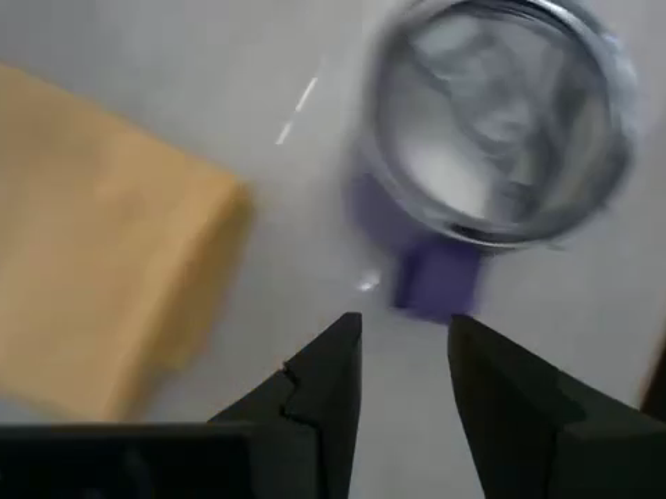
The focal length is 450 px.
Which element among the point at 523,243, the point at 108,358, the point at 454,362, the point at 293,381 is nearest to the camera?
the point at 293,381

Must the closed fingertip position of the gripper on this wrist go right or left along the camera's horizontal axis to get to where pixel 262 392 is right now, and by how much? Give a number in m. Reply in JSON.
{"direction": "left", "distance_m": 0.029}

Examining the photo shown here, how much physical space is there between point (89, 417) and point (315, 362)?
0.18 m

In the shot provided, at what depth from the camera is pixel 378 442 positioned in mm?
242

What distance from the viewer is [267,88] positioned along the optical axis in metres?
0.26

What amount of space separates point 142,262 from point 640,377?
0.915 ft

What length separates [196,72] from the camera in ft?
0.84

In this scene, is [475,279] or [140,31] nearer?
[475,279]

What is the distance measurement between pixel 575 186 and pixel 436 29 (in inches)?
2.90

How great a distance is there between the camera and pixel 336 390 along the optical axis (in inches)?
2.68

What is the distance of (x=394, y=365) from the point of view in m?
0.24

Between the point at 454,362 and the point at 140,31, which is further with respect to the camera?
the point at 140,31

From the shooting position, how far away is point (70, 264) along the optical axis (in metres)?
0.22

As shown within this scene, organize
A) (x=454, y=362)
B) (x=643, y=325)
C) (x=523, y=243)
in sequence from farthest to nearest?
(x=643, y=325) > (x=523, y=243) > (x=454, y=362)

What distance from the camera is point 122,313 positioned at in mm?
213

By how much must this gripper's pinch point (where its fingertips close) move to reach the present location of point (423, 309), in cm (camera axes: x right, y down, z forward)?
(1.6, 0.2, 5.9)

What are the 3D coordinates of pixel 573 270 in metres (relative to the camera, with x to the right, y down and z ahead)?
(0.141, 0.013, 0.252)

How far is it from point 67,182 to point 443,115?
185 millimetres

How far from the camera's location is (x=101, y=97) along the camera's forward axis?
255mm

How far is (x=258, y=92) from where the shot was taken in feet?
0.84

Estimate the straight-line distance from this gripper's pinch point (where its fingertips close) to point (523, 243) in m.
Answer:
0.06

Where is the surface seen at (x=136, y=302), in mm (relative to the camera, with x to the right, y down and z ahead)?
(-90, 25, 213)

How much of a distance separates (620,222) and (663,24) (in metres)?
0.13

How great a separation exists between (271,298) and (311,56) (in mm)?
140

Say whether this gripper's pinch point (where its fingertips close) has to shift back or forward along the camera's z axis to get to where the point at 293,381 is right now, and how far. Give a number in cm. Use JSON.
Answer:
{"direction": "back", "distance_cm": 3.8}

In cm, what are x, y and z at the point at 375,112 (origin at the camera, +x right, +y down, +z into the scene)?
(1.5, -4.7, 15.6)
